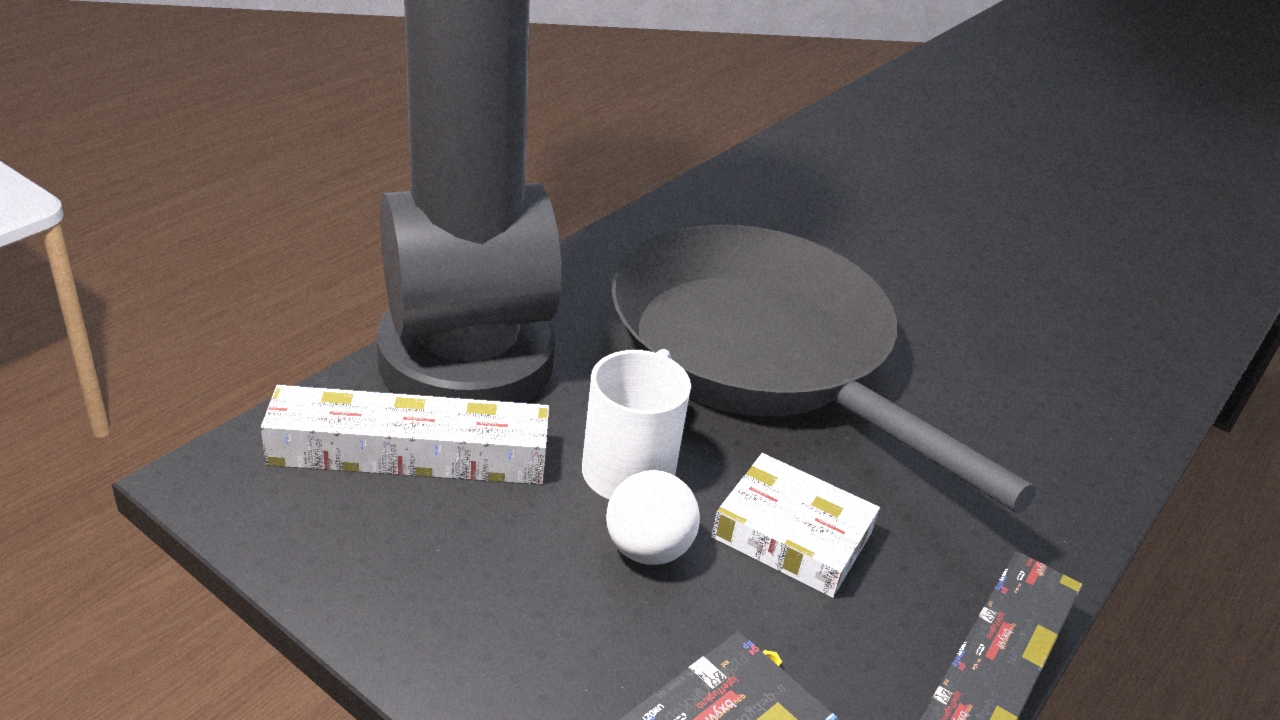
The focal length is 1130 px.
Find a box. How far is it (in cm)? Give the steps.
Location: (405, 434)
Edges: (262, 424), (545, 445)
Size in the image = √((545 − 262)² + (445 − 424)²) = 284 px
Real size ≈ 19.4 cm
Distance from the camera = focal length × real size ÷ size in the image = 1130 × 19.4 ÷ 284 = 77.2 cm
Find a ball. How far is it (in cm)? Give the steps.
Location: (653, 517)
Edges: (606, 518), (699, 518)
Size in the image = 699 − 606 = 93 px
Real size ≈ 6.0 cm
Distance from the camera = focal length × real size ÷ size in the image = 1130 × 6.0 ÷ 93 = 72.9 cm
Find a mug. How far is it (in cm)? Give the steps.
Location: (632, 431)
Edges: (587, 419), (682, 429)
Size in the image = √((682 − 587)² + (429 − 419)²) = 96 px
Real size ≈ 6.5 cm
Distance from the camera = focal length × real size ÷ size in the image = 1130 × 6.5 ÷ 96 = 76.5 cm
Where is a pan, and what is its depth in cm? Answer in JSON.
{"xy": [781, 335], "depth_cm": 97.7}
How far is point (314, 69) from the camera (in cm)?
322.4
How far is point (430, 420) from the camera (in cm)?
79.3
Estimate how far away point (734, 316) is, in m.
0.99
